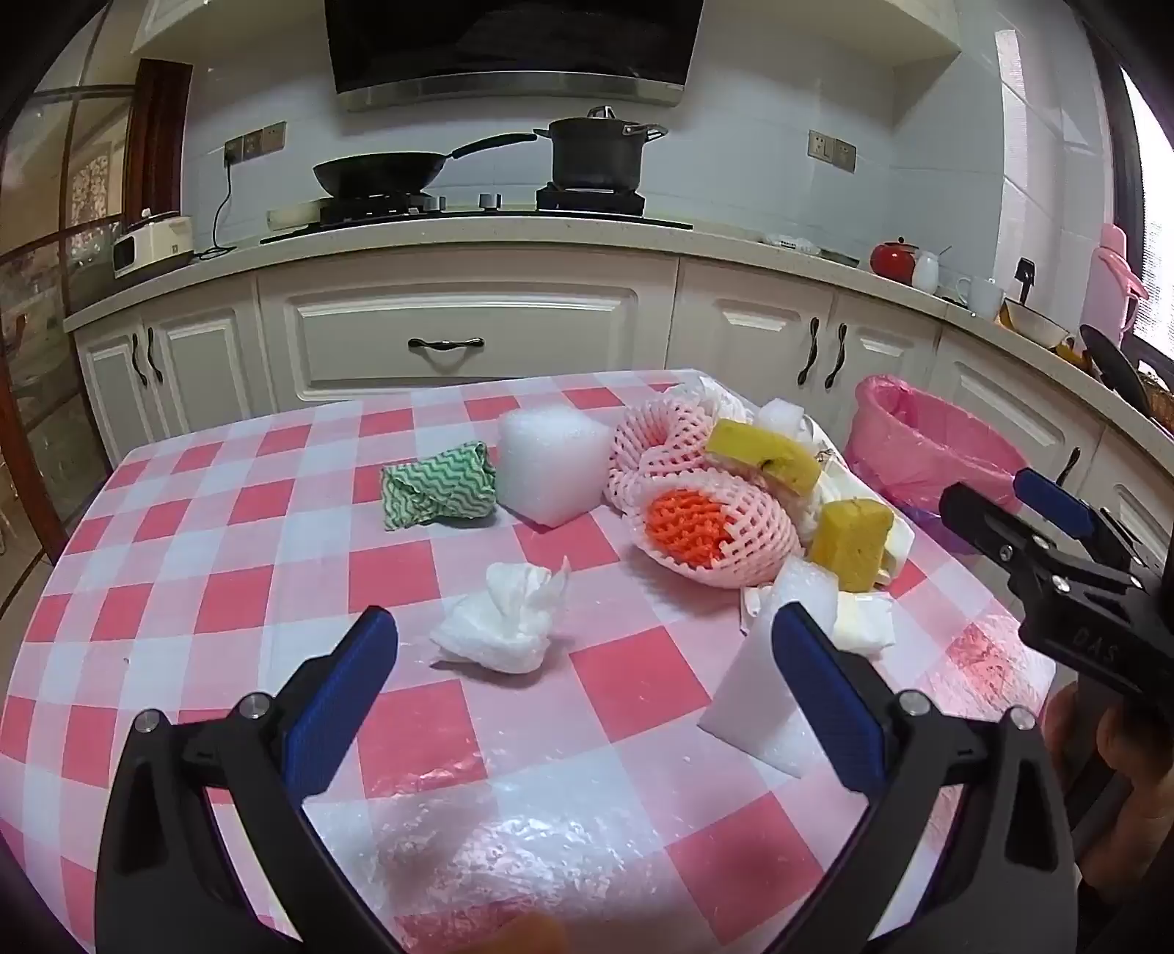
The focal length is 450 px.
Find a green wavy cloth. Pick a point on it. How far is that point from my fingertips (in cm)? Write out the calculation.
Where the fingertips would meet: at (584, 601), depth ≈ 13.1 cm
Green wavy cloth: at (435, 486), depth ≈ 28.9 cm
Forward = object depth − fingertip depth = 28.9 − 13.1 = 15.8 cm
Right of the fingertips ≈ -9.9 cm
Down from the fingertips ≈ -3.2 cm
Distance = √(forward² + right² + down²) = √(15.8² + (-9.9)² + (-3.2)²) = 18.9 cm
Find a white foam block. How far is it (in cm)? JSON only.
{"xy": [552, 463], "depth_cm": 27.8}
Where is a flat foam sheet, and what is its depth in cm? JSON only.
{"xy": [764, 698], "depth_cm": 16.1}
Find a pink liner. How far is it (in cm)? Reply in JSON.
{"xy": [925, 441], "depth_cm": 33.0}
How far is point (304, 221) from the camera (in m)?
0.74
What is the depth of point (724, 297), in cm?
67.9
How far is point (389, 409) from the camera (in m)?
0.46
